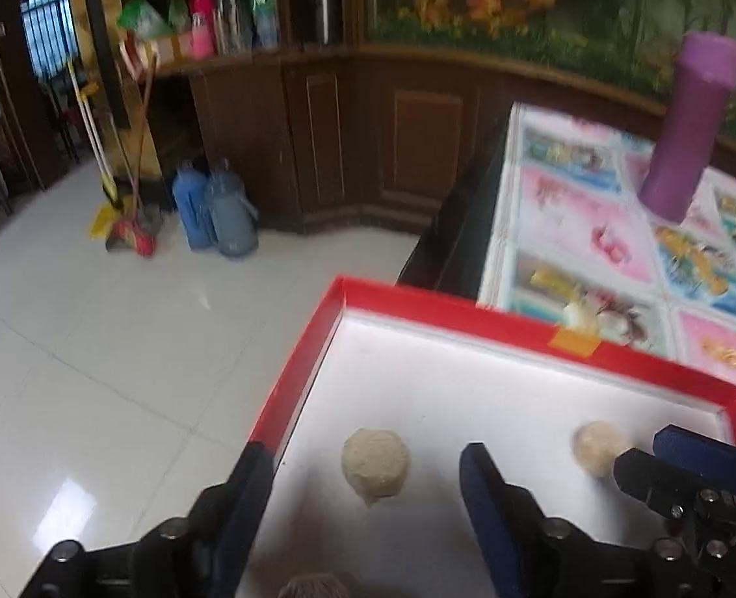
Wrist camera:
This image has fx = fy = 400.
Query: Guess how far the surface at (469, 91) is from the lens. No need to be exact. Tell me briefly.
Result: Looks like 44 inches.
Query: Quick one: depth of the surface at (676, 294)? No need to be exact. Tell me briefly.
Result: I'd estimate 10 inches.
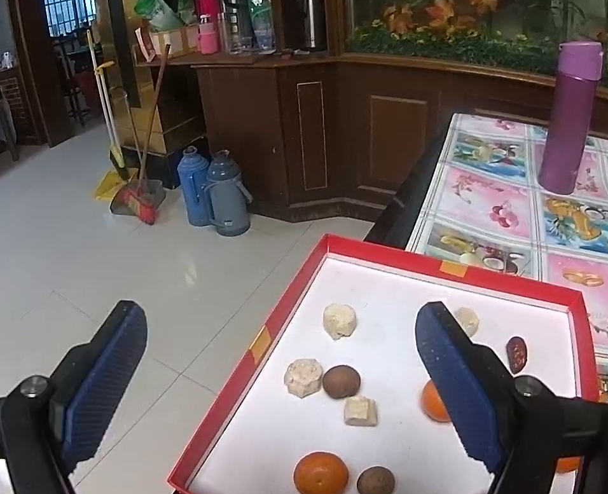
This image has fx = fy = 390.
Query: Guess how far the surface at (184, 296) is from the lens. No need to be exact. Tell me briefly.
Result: Looks like 57 inches.
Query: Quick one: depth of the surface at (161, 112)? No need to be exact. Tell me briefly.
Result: I'd estimate 74 inches.
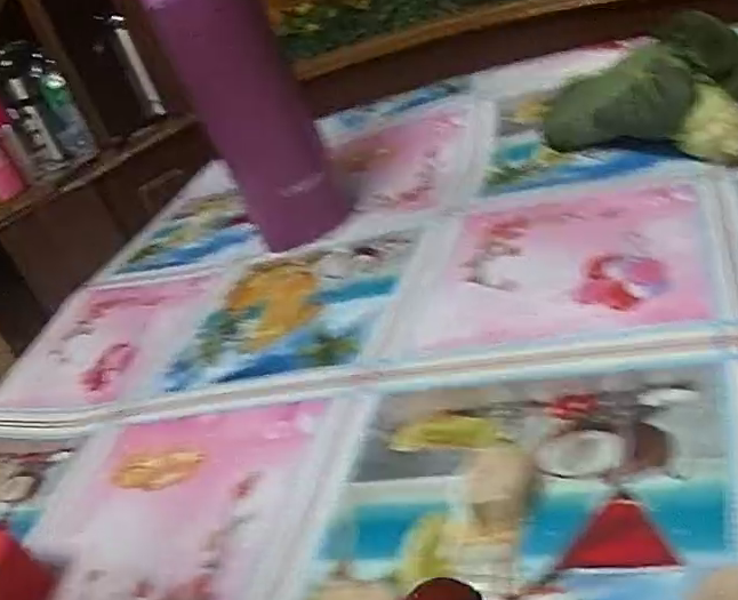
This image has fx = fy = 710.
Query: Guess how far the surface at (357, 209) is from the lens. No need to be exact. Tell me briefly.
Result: Looks like 18 inches.
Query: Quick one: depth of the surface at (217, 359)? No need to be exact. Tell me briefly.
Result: I'd estimate 14 inches.
